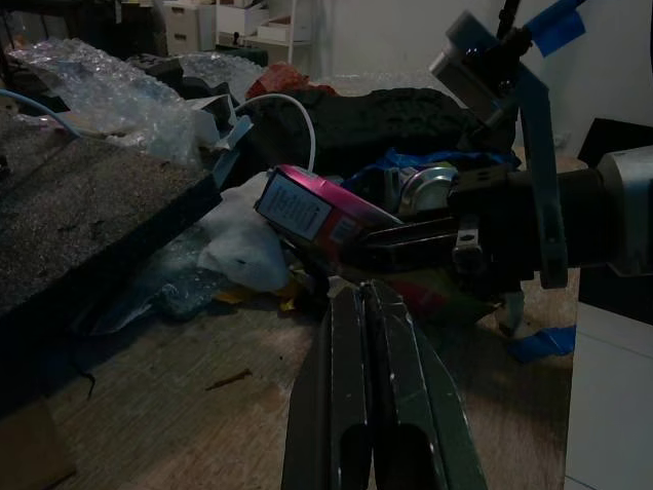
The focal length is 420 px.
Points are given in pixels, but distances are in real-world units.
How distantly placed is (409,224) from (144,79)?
23.3 cm

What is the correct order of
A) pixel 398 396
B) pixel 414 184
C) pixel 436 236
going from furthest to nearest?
pixel 414 184 > pixel 436 236 > pixel 398 396

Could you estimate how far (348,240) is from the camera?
24.0 cm

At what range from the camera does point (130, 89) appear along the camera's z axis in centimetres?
30.2

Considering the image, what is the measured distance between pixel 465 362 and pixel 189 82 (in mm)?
394

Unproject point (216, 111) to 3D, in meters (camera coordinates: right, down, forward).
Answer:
(-0.086, -0.104, 0.327)

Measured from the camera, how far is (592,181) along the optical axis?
19.8 cm

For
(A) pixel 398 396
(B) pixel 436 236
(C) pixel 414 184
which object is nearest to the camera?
(A) pixel 398 396

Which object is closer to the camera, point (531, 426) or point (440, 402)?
point (440, 402)

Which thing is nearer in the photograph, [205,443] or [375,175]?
[205,443]

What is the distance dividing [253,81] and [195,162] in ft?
0.829

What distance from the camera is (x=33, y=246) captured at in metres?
0.185

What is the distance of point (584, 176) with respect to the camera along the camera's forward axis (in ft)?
0.661

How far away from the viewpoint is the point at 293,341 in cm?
22.8

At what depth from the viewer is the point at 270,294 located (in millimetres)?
260

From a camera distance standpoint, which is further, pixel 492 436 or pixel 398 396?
pixel 492 436

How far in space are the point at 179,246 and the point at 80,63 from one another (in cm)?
17.7

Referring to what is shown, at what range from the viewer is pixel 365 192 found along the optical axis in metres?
0.334

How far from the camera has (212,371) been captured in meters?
0.207

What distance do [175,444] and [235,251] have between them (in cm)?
10.5

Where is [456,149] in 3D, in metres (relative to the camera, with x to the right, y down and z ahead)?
(0.116, -0.085, 0.374)

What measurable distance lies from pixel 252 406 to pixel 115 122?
21.3cm

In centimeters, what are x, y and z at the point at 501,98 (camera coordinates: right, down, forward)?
(7.5, -6.3, 18.0)
